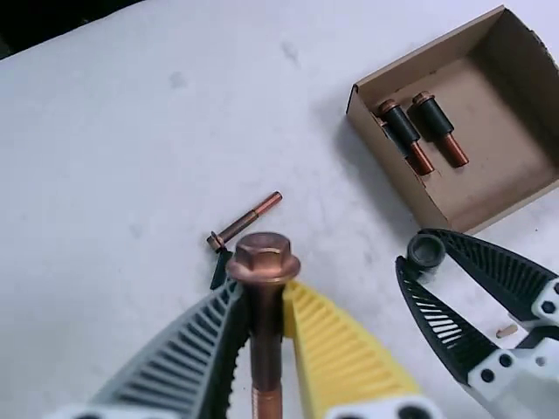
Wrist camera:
The camera depth at the copper flange-headed bolt at x=261, y=259 is 5 in.
The camera depth at point x=44, y=95 is 15 in.
Relative to the camera, point x=202, y=213 sits at a depth of 14 in.
The picture puts point x=221, y=274 at a depth of 12 in.
When point x=413, y=288 and point x=175, y=114 are compared by camera distance, the farther is point x=175, y=114.
In camera coordinates, point x=208, y=217 has a depth of 13 in.
In this image, the depth of point x=10, y=167 is roughly 14 in.
A straight line from the copper flange-headed bolt at x=261, y=259 to point x=208, y=217 would be 9 in long.
